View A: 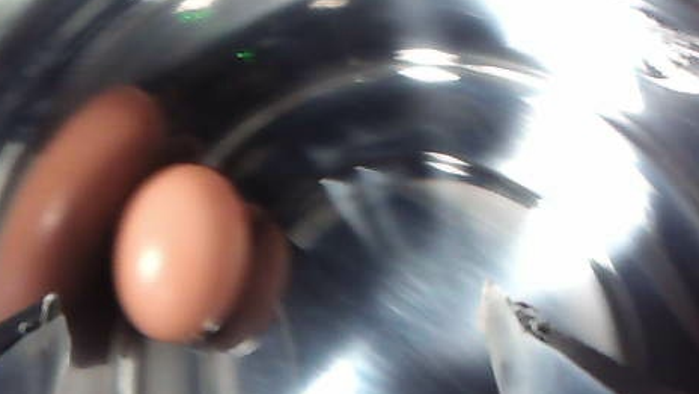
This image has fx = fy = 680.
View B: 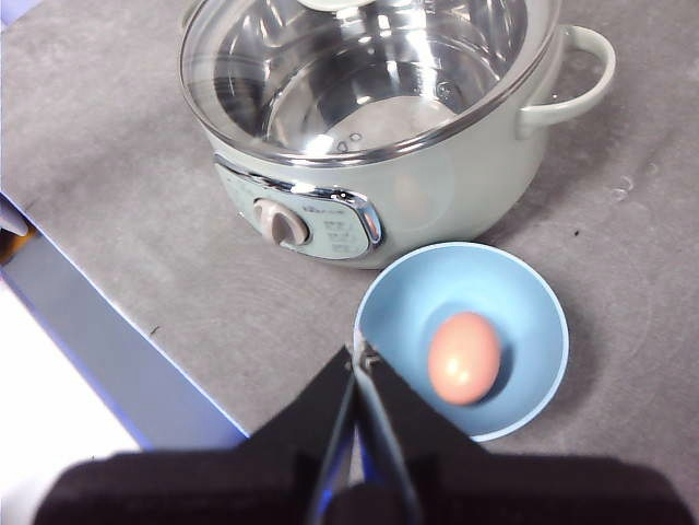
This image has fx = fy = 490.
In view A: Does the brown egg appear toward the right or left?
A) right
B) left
B) left
